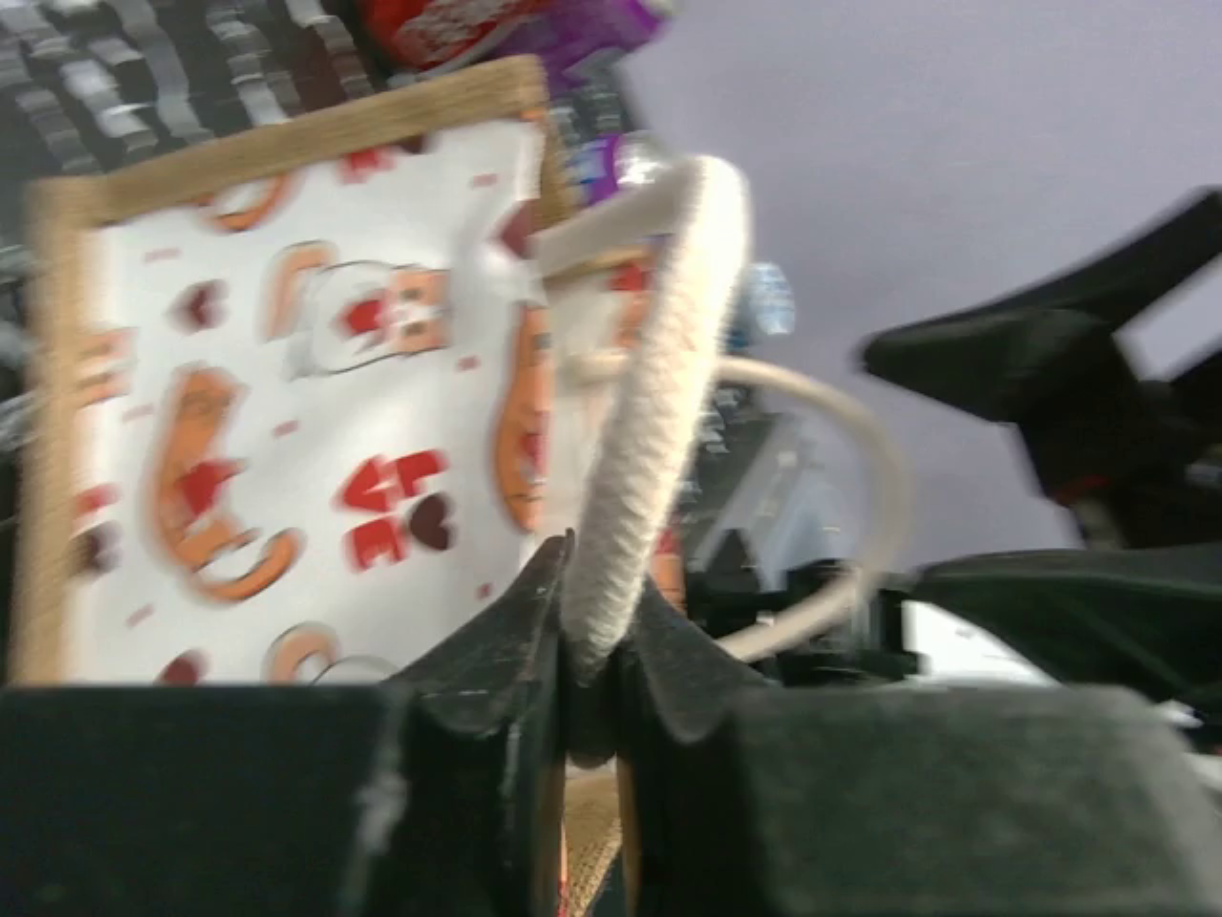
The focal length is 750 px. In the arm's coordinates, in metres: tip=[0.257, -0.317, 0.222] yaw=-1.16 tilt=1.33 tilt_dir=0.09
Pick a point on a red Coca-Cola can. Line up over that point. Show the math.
Red Coca-Cola can: pixel (434, 37)
Where the gripper would land: (453, 576)
Error right in the image ≈ 0.069 m, after correcting for the viewing angle (in raw pixels, the point is left of the landing spot)
Error up in the image ≈ 0.297 m
Image right, in the arm's axes = (cos(yaw), sin(yaw)) = (cos(-1.16), sin(-1.16)) = (0.399, -0.917)
Image up, in the arm's axes = (-sin(yaw), cos(yaw)) = (0.917, 0.399)
Move = error right * image right + error up * image up = 0.069 * (0.399, -0.917) + 0.297 * (0.917, 0.399) = (0.300, 0.055) m
Goal = tip + move = (0.257, -0.317) + (0.300, 0.055) = (0.557, -0.262) m
Distance to move = sqrt(0.300^2 + 0.055^2) = 0.305 m
Already lined up (within 0.02 m)? 0.305 >= 0.02, so no
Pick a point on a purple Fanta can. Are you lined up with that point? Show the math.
Purple Fanta can: pixel (579, 37)
Where the gripper would land: (453, 576)
Error right in the image ≈ 0.144 m
Error up in the image ≈ 0.339 m
Image right, in the arm's axes = (cos(yaw), sin(yaw)) = (cos(-1.16), sin(-1.16)) = (0.399, -0.917)
Image up, in the arm's axes = (-sin(yaw), cos(yaw)) = (0.917, 0.399)
Move = error right * image right + error up * image up = 0.144 * (0.399, -0.917) + 0.339 * (0.917, 0.399) = (0.368, 0.003) m
Goal = tip + move = (0.257, -0.317) + (0.368, 0.003) = (0.625, -0.314) m
Distance to move = sqrt(0.368^2 + 0.003^2) = 0.368 m
Lined up (within 0.02 m)? 0.368 >= 0.02, so no
